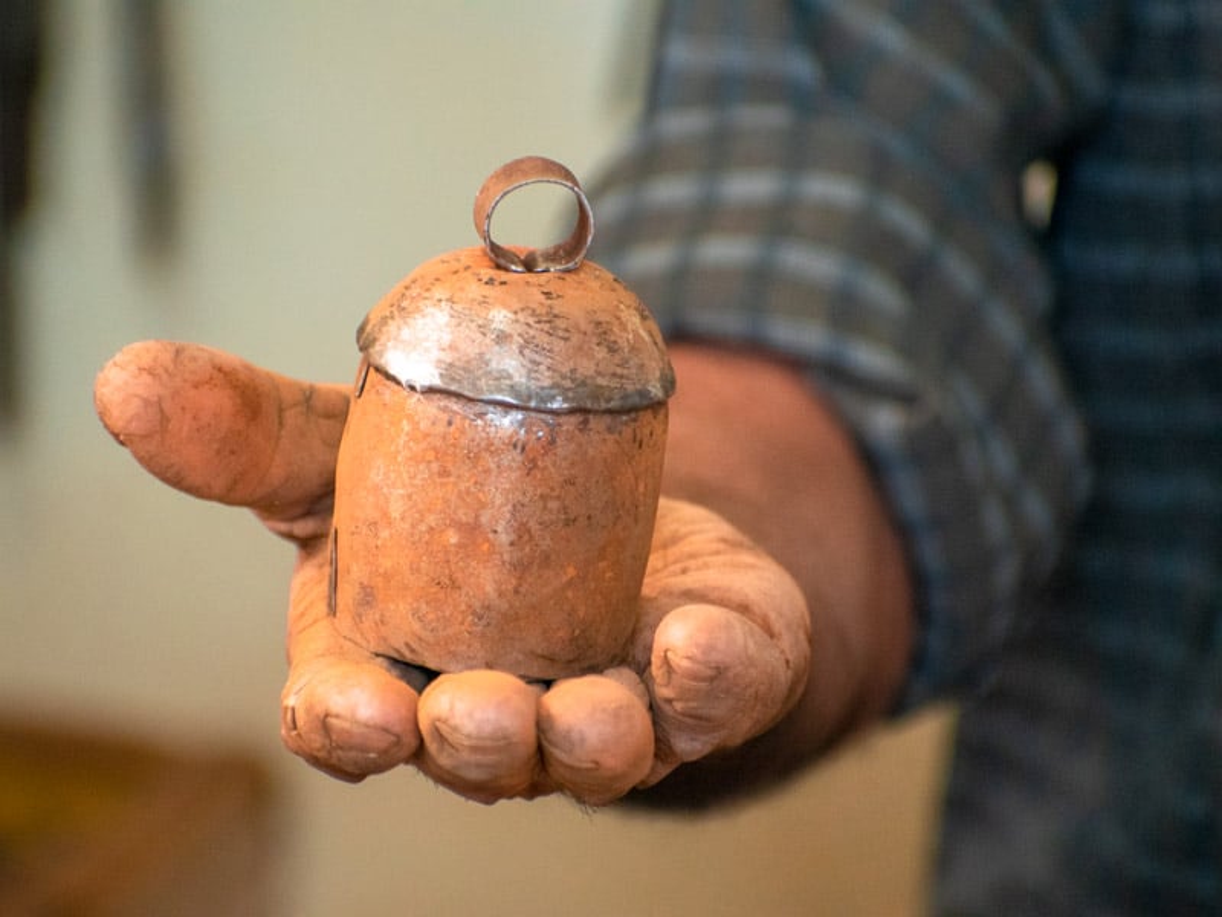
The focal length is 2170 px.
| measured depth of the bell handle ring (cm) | 34.5 |
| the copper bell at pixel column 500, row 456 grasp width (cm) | 5.2 |
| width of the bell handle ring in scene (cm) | 2.0 |
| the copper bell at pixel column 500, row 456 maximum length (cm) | 8.3 |
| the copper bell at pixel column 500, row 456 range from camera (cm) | 34.9 |
